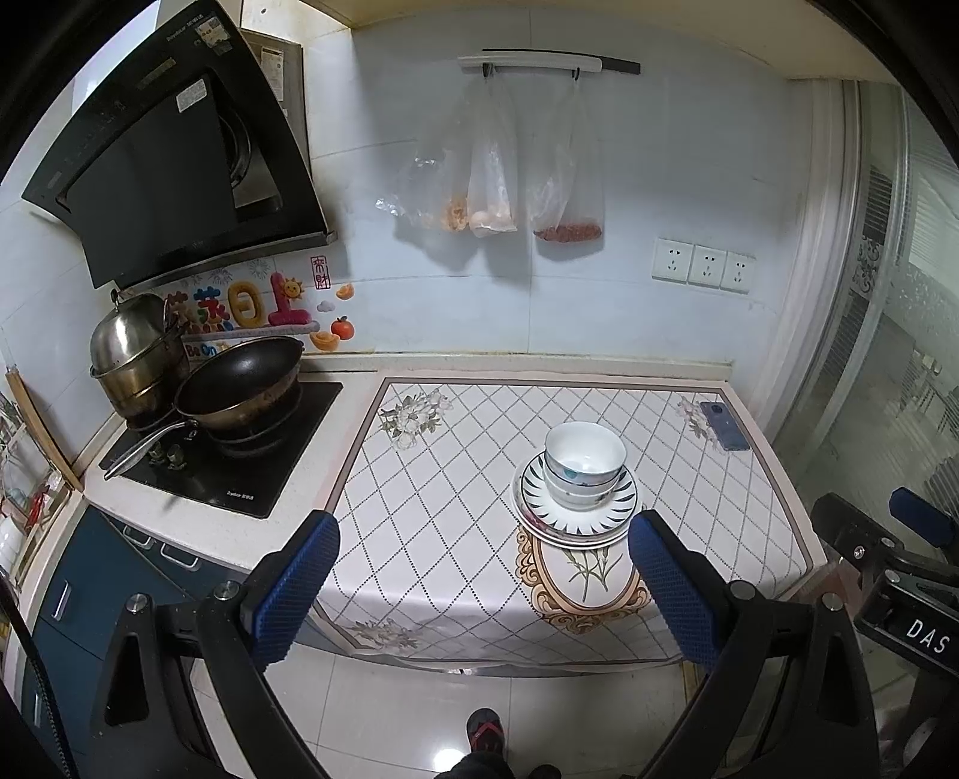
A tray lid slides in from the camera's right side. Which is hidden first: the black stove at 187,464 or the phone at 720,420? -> The phone
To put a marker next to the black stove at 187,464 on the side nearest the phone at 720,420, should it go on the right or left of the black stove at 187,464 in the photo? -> Right
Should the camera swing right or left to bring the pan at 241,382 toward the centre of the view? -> Left
